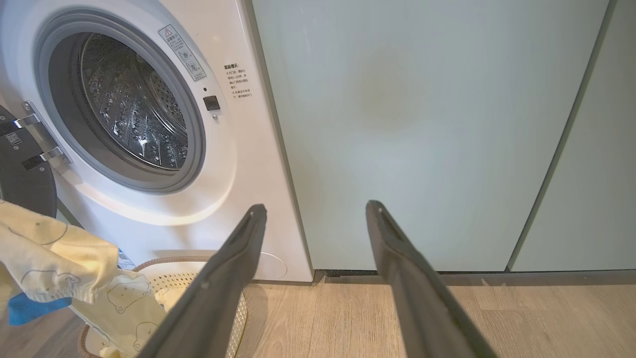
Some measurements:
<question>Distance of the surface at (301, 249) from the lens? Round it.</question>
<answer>Roughly 0.55 m.</answer>
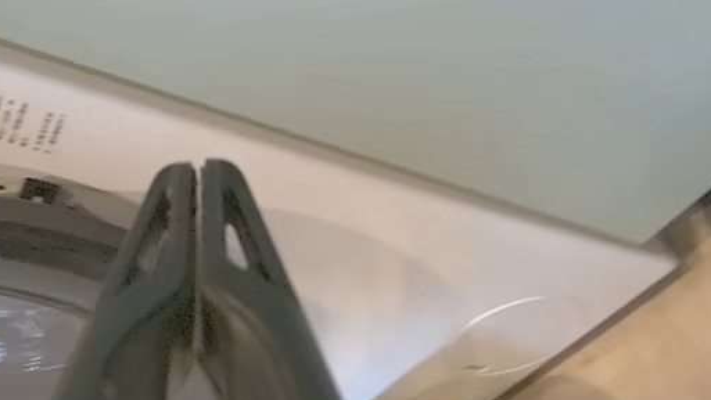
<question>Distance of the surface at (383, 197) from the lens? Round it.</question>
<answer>Roughly 0.43 m.</answer>
